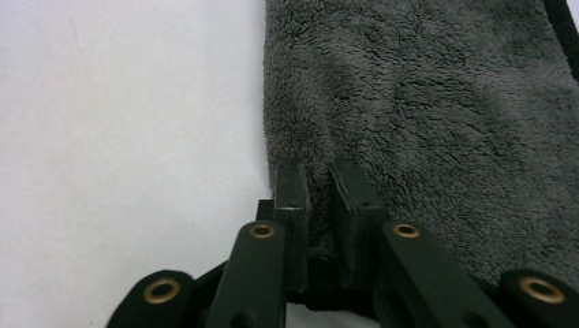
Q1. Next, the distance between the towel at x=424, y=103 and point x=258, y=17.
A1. Approximately 11.4 centimetres

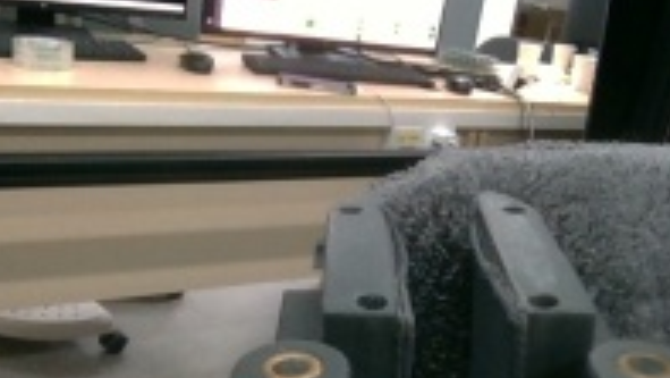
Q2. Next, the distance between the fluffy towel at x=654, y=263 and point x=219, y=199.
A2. Approximately 136.5 centimetres

